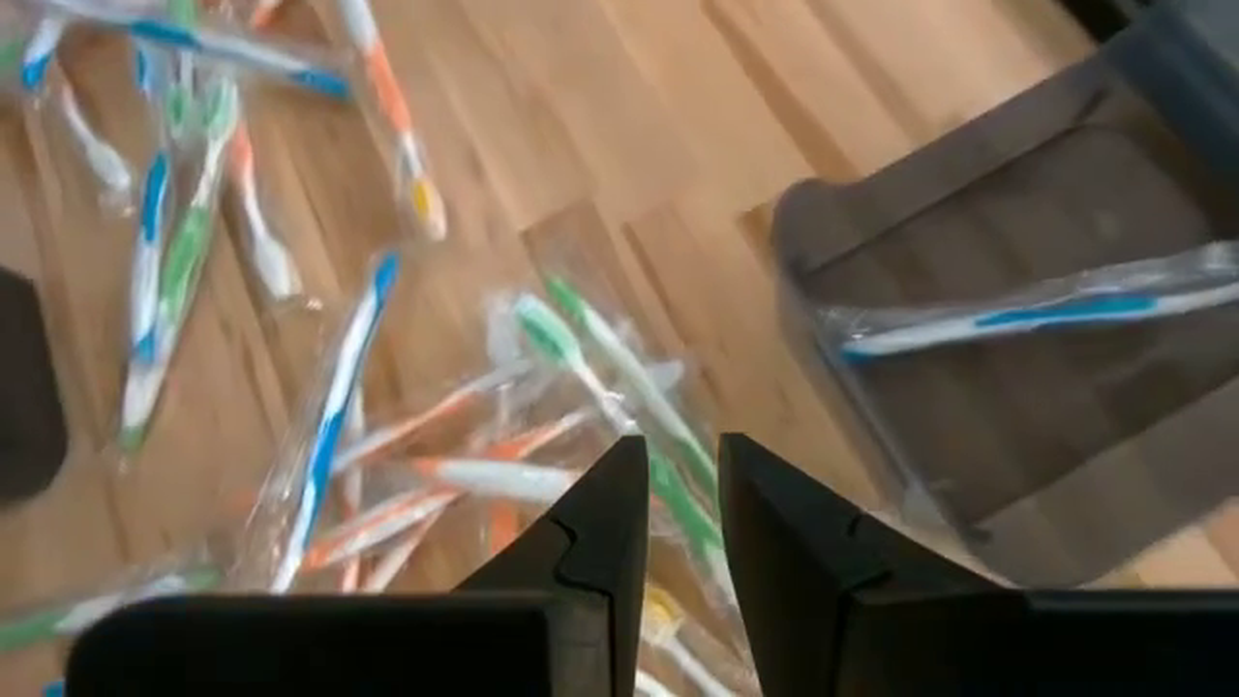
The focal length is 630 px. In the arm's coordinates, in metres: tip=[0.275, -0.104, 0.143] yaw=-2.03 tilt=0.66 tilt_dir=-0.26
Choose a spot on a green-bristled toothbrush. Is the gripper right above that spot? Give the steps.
Green-bristled toothbrush: pixel (587, 318)
Going straight down, the gripper lands at: (716, 499)
Error right in the picture ≈ -0.049 m
Error up in the picture ≈ 0.070 m
Picture right, in the arm's axes = (cos(yaw), sin(yaw)) = (cos(-2.03), sin(-2.03)) = (-0.443, -0.896)
Picture up, in the arm's axes = (-sin(yaw), cos(yaw)) = (0.896, -0.443)
Move = error right × picture right + error up × picture up = -0.049 × (-0.443, -0.896) + 0.070 × (0.896, -0.443) = (0.084, 0.013) m
Target = tip + move = (0.275, -0.104) + (0.084, 0.013) = (0.359, -0.091) m
Length of the move = √(0.084² + 0.013²) = 0.085 m
Lined up (within 0.02 m)? 0.085 ≥ 0.02, so no
